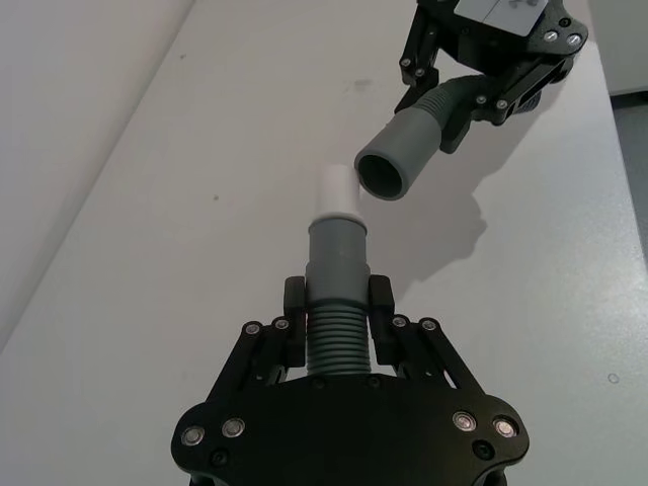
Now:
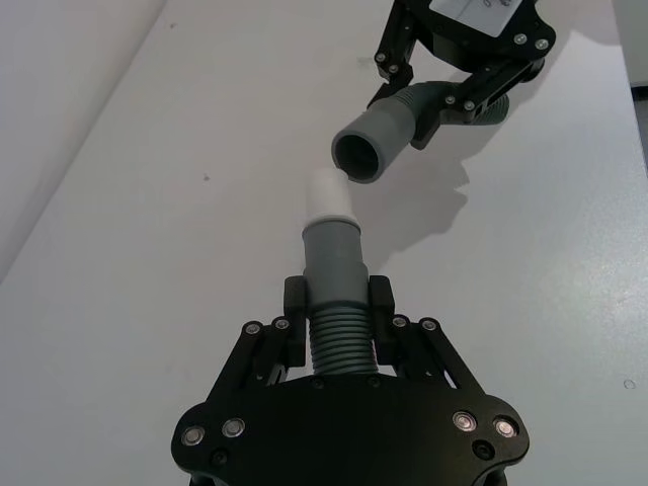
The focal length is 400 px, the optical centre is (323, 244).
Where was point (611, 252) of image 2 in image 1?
[597, 256]
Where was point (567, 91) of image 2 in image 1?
[554, 105]
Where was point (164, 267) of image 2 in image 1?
[183, 285]
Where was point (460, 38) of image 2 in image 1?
moved
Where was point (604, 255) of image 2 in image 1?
[591, 259]
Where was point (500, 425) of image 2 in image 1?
on the gripper
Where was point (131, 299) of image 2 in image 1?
[153, 315]
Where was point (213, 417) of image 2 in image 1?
on the gripper
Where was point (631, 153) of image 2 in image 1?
[614, 161]
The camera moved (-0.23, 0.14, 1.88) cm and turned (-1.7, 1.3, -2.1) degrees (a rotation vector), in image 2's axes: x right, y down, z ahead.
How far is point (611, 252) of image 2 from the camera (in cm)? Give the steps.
Match in image 1: (597, 256)
Lens distortion: small
With the camera's turn undone = (597, 256) rotated by (1.7, -1.3, 2.1) degrees = (583, 254)
Parallax in x = 583 − 611 = -28 px
Pixels from centre = 583 − 323 = 260 px
Depth = (focal length × move right − pixels from centre × move ahead) / parallax = (400 × (-0.23) − 260 × 1.88) / (-28) = (-92 − 488.8) / (-28) = -580.8 / (-28) = 20.7 cm
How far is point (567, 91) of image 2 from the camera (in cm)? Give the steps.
Match in image 1: (554, 105)
Lens distortion: small
With the camera's turn undone = (554, 105) rotated by (1.7, -1.3, 2.1) degrees = (549, 102)
Parallax in x = 549 − 567 = -18 px
Pixels from centre = 549 − 323 = 226 px
Depth = (focal length × move right − pixels from centre × move ahead) / parallax = (400 × (-0.23) − 226 × 1.88) / (-18) = (-92 − 424.88) / (-18) = -516.88 / (-18) = 28.7 cm
